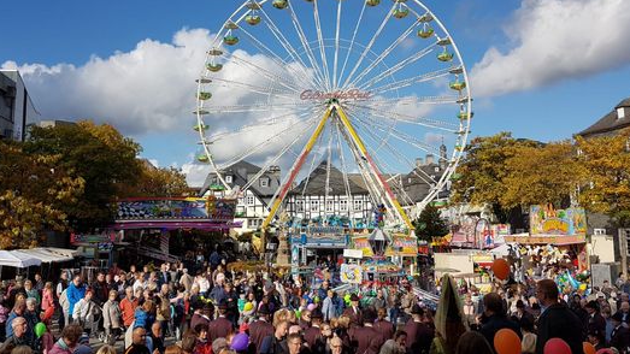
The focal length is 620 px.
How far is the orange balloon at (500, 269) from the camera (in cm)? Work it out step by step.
Edges: (500, 258), (500, 280)
Real size ≈ 35.8 cm
Apparent size = 280 − 258 = 22 px
Distance = focal length × real size ÷ apparent size = 620 × 35.8 ÷ 22 = 1008.9 cm
